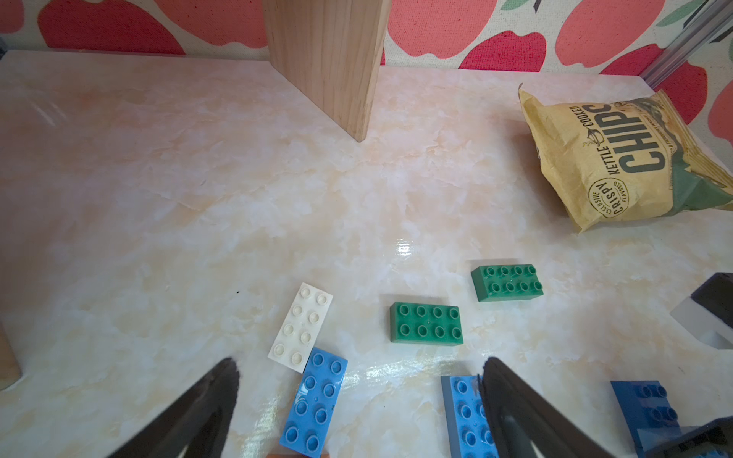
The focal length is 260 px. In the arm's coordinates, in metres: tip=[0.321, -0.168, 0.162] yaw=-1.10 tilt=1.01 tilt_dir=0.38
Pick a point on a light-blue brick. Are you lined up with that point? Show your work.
Light-blue brick: pixel (315, 402)
Where the gripper would land if it went straight down: (339, 377)
Offset right in the picture ≈ -0.018 m
Offset up in the picture ≈ -0.015 m
Picture right, in the arm's axes = (cos(yaw), sin(yaw)) = (cos(-1.10), sin(-1.10)) = (0.454, -0.891)
Picture up, in the arm's axes = (-sin(yaw), cos(yaw)) = (0.891, 0.454)
Move = offset right * picture right + offset up * picture up = -0.018 * (0.454, -0.891) + (-0.015) * (0.891, 0.454) = (-0.022, 0.009) m
Target = tip + move = (0.321, -0.168) + (-0.022, 0.009) = (0.299, -0.159) m
Distance to move = sqrt((-0.022)^2 + 0.009^2) = 0.024 m
Lined up (within 0.02 m)? 0.024 >= 0.02, so no
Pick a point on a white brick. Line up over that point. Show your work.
White brick: pixel (301, 327)
Where the gripper would land if it went straight down: (339, 377)
Offset right in the picture ≈ -0.034 m
Offset up in the picture ≈ 0.036 m
Picture right, in the arm's axes = (cos(yaw), sin(yaw)) = (cos(-1.10), sin(-1.10)) = (0.454, -0.891)
Picture up, in the arm's axes = (-sin(yaw), cos(yaw)) = (0.891, 0.454)
Move = offset right * picture right + offset up * picture up = -0.034 * (0.454, -0.891) + 0.036 * (0.891, 0.454) = (0.017, 0.047) m
Target = tip + move = (0.321, -0.168) + (0.017, 0.047) = (0.338, -0.121) m
Distance to move = sqrt(0.017^2 + 0.047^2) = 0.050 m
Already lined up (within 0.02 m)? 0.050 >= 0.02, so no
